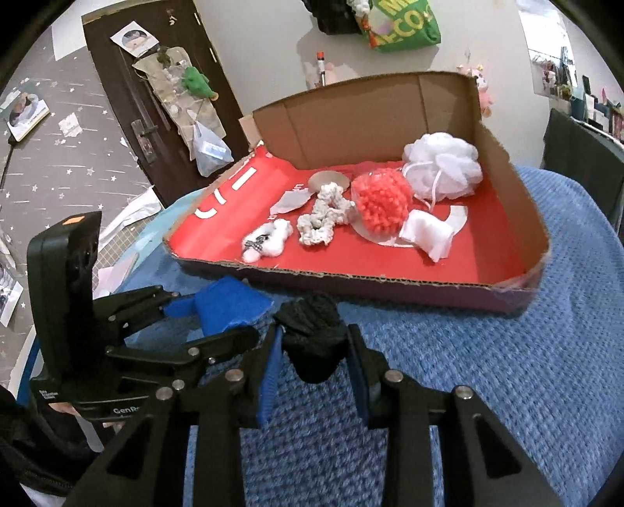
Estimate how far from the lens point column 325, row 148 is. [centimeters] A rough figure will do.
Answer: 35 centimeters
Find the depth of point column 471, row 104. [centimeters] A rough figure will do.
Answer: 20 centimeters
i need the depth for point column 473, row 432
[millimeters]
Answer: 46 millimeters
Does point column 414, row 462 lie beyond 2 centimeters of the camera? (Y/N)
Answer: Y
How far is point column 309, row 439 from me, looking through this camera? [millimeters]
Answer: 120 millimeters
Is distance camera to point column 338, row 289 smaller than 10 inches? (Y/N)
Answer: Y
